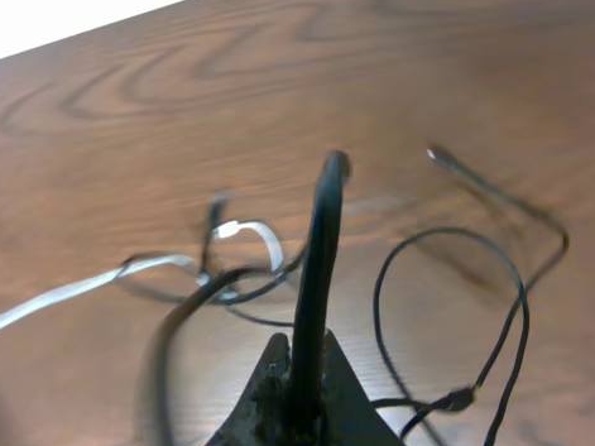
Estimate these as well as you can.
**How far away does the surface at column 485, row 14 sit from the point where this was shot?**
0.436m

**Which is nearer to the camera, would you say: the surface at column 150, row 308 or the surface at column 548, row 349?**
the surface at column 548, row 349

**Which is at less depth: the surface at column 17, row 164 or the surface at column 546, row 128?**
the surface at column 546, row 128

